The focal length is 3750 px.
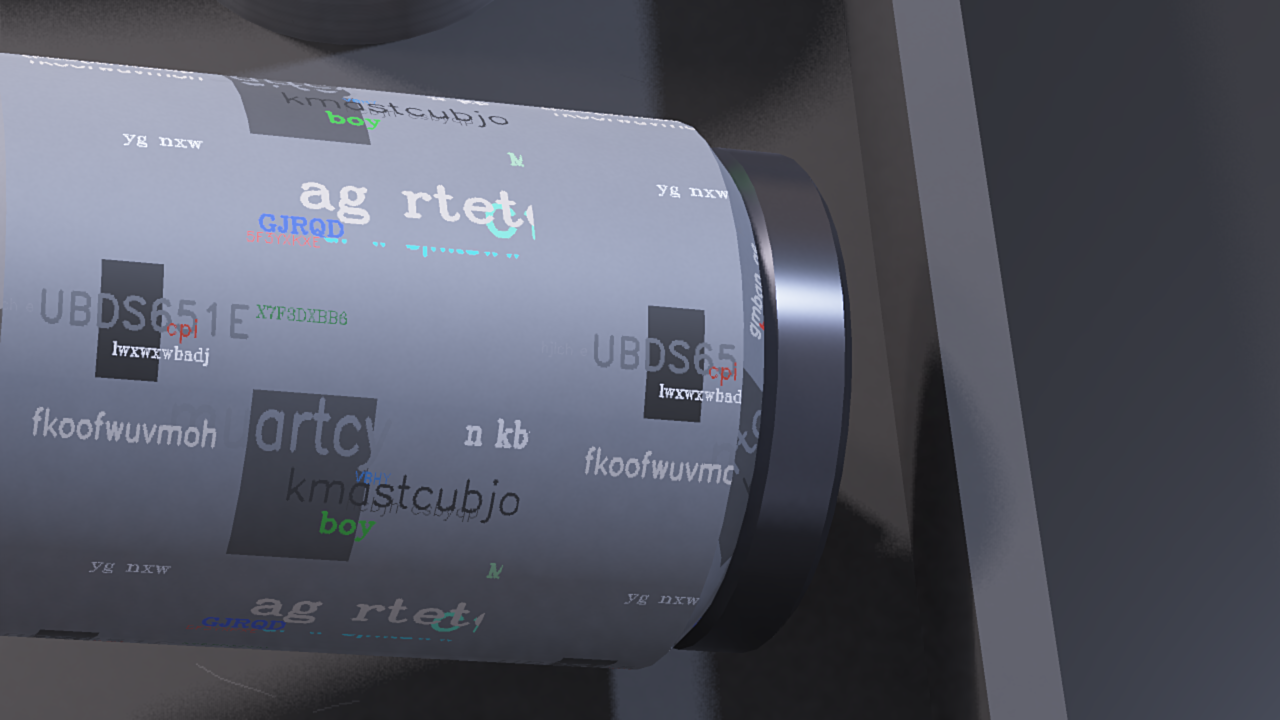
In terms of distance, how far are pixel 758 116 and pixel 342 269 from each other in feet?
0.645

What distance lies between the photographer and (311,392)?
551 mm

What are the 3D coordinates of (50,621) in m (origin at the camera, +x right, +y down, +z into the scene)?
(-0.089, 0.040, 0.567)

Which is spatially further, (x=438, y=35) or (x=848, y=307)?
(x=438, y=35)

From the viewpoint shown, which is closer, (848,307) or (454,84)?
(848,307)

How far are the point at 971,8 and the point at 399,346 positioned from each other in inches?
9.27

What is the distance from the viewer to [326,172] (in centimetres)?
56.2

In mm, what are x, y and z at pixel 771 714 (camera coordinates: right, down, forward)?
(23, 62, 660)

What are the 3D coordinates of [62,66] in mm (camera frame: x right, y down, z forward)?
(-88, -45, 571)

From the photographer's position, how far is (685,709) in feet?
2.168

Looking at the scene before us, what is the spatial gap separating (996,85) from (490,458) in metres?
0.217

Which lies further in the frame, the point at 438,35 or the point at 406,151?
the point at 438,35

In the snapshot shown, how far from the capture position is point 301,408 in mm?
551

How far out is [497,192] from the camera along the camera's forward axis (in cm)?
57.0

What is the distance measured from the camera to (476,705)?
0.662 m

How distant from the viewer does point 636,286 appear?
569 mm

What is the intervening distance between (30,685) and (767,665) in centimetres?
13.1

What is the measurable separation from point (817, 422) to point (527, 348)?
1.93 inches

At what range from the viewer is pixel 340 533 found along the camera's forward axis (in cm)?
56.0

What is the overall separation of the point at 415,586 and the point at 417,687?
97 millimetres

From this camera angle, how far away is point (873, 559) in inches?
26.71
